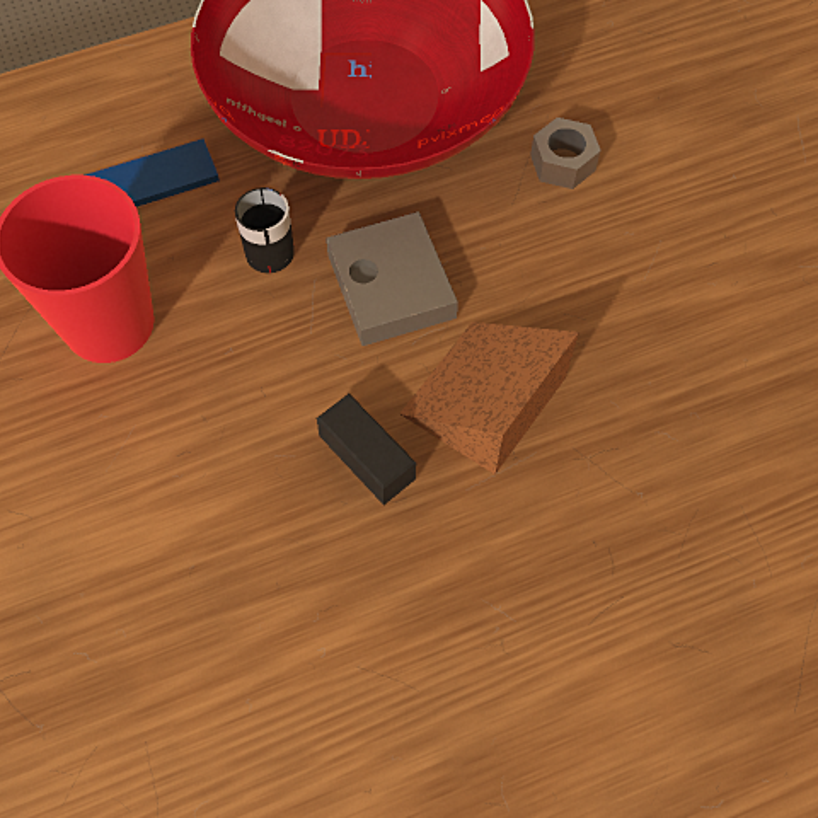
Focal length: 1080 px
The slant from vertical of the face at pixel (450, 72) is 60°.
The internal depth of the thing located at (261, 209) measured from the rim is 4.3 cm.
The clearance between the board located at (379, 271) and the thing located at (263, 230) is 2.1 cm.
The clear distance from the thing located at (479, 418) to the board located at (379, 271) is 0.9 cm.
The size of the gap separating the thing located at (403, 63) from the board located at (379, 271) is 2.5 cm.
